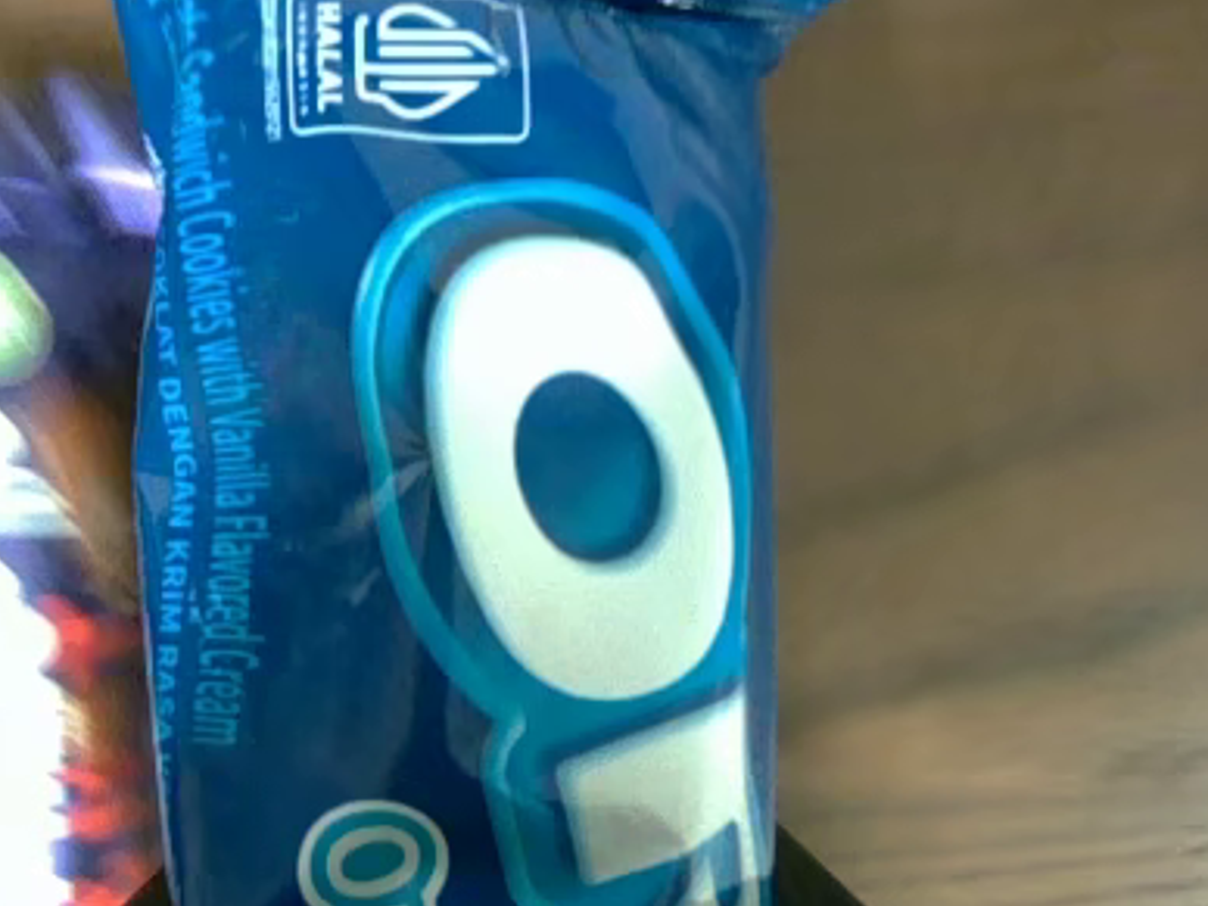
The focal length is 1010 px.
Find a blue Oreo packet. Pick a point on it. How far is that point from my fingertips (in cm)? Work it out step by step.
Where the fingertips would meet: at (467, 905), depth ≈ 9.5 cm
Blue Oreo packet: at (456, 440), depth ≈ 6.5 cm
Forward = object depth − fingertip depth = 6.5 − 9.5 = -3.0 cm
Right of the fingertips ≈ -0.1 cm
Down from the fingertips ≈ -4.1 cm
Total distance = √(forward² + right² + down²) = √((-3.0)² + (-0.1)² + (-4.1)²) = 5.1 cm
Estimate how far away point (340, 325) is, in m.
0.064
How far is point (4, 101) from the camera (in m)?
0.117
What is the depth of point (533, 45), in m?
0.069
